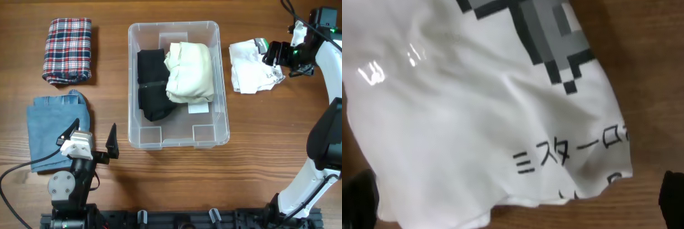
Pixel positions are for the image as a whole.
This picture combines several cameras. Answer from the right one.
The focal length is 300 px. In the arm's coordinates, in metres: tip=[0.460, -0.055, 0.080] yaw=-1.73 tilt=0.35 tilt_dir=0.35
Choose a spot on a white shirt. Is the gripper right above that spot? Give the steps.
White shirt: at (466, 87)
Where the gripper would land: (546, 131)
Offset right in the picture: about -0.042 m
Offset up in the picture: about 0.022 m
Picture right, in the arm's axes = (cos(yaw), sin(yaw)) = (cos(-1.73), sin(-1.73)) = (-0.159, -0.987)
Picture up, in the arm's axes = (-sin(yaw), cos(yaw)) = (0.987, -0.159)
Move = offset right * picture right + offset up * picture up = -0.042 * (-0.159, -0.987) + 0.022 * (0.987, -0.159) = (0.028, 0.038) m
Goal = tip + move = (0.460, -0.055) + (0.028, 0.038) = (0.488, -0.017) m
Distance to move = sqrt(0.028^2 + 0.038^2) = 0.047 m
Lined up (within 0.02 m)? 0.047 >= 0.02, so no
